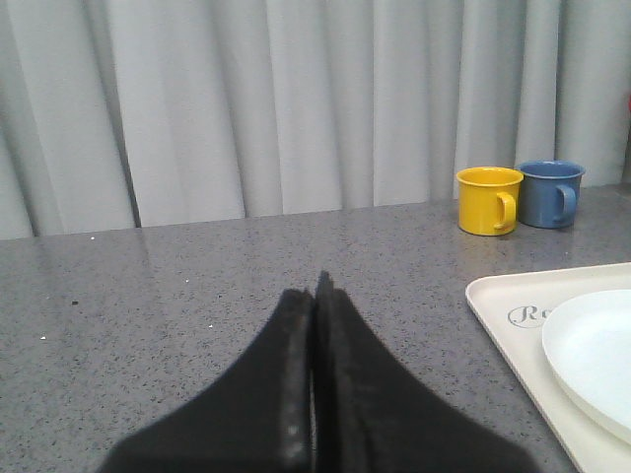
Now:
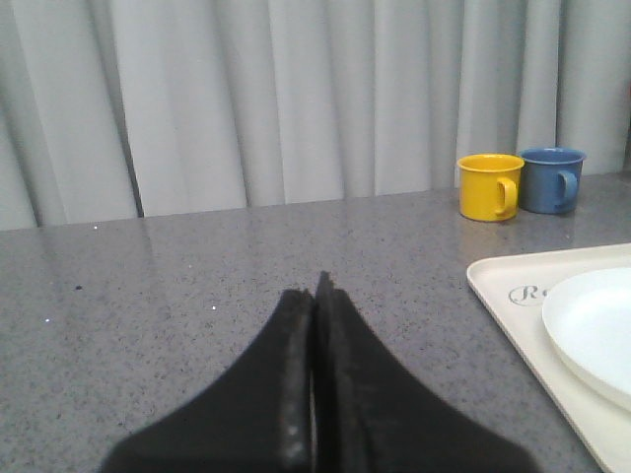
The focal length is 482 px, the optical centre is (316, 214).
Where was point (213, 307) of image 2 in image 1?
[210, 326]
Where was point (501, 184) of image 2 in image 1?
[500, 199]
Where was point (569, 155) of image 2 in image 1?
[568, 169]
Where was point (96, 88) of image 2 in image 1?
[93, 98]
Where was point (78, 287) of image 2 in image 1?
[74, 302]
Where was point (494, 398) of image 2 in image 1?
[494, 428]
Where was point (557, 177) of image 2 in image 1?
[556, 192]
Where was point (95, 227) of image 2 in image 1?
[92, 237]
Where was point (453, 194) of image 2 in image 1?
[451, 206]
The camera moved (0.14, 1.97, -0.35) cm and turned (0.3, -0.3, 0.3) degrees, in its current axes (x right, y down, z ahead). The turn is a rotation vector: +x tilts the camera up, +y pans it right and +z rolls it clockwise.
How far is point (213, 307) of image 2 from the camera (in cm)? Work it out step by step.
Same point in image 1: (210, 326)
Lens distortion: small
Without the rotation = (210, 326) rotated by (-0.3, 0.3, -0.3) degrees = (213, 329)
Disparity in y = 329 − 307 = 22 px
Pixels from centre = 329 − 214 = 115 px
Depth = (focal length × move down − pixels from centre × move ahead) ÷ disparity = (482 × 1.97 − 115 × (-0.35)) ÷ 22 = (949.54 − (-40.25)) ÷ 22 = 989.79 ÷ 22 = 45.0 cm
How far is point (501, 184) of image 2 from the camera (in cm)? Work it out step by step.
Same point in image 1: (500, 199)
Lens distortion: small
Without the rotation = (500, 199) rotated by (-0.3, 0.3, -0.3) degrees = (503, 201)
Disparity in y = 201 − 184 = 17 px
Pixels from centre = 201 − 214 = -13 px
Depth = (focal length × move down − pixels from centre × move ahead) ÷ disparity = (482 × 1.97 − (-13) × (-0.35)) ÷ 17 = (949.54 − 4.55) ÷ 17 = 944.99 ÷ 17 = 55.6 cm
